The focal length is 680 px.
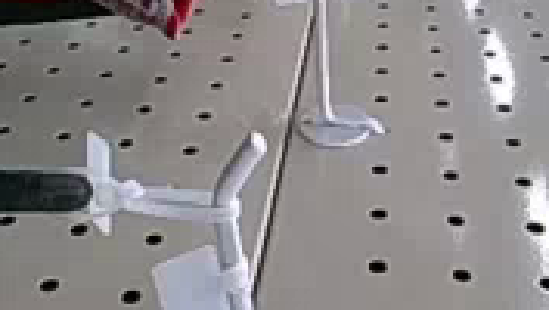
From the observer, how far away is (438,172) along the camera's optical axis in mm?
283

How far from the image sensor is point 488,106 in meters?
0.33

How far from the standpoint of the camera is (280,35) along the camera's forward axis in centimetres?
38.8

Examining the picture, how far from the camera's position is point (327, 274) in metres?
0.23

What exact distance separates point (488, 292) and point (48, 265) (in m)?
0.15

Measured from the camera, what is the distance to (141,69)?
35.1 cm

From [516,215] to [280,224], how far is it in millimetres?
90

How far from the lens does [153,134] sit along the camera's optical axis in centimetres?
30.2

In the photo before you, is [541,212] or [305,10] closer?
[541,212]

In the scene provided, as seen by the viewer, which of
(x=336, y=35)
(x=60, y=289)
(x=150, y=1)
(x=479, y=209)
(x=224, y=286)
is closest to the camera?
(x=224, y=286)

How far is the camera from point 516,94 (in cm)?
33.8

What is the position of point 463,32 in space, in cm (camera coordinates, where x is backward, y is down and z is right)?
(-39.7, -7.0, 10.8)

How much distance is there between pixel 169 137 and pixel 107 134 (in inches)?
1.11

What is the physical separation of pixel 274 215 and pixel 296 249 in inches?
0.81

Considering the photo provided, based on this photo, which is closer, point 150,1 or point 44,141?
point 150,1

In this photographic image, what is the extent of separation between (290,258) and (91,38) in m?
0.20

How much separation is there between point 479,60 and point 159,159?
0.608 feet

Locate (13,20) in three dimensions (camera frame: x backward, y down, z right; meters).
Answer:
(-0.256, -0.052, -0.100)

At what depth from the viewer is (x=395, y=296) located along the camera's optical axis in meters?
0.23

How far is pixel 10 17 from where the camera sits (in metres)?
0.26

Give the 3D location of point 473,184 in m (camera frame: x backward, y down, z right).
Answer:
(-0.277, 0.012, 0.080)

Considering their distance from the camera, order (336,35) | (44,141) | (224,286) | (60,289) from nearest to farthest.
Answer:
(224,286), (60,289), (44,141), (336,35)
